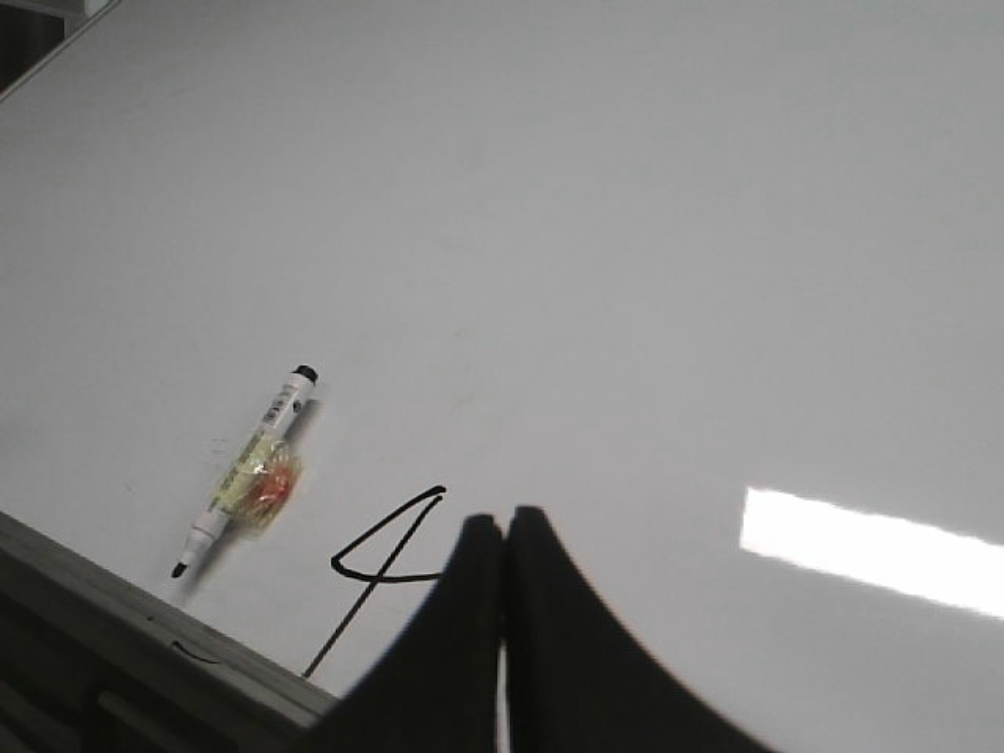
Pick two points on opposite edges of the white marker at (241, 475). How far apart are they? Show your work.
Real size ≈ 13.0 cm
Edges: (176, 576), (311, 369)
Size in the image = √((311 − 176)² + (576 − 369)²) = 247 px
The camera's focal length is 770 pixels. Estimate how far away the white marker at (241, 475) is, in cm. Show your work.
Depth = focal length × real size / size in the image = 770 × 13.0 / 247 = 40.5 cm
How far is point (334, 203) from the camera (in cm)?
57.8
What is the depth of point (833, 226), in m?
0.431
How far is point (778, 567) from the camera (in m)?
0.329
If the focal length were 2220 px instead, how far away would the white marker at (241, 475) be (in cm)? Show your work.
Depth = focal length × real size / size in the image = 2220 × 13.0 / 247 = 116.8 cm
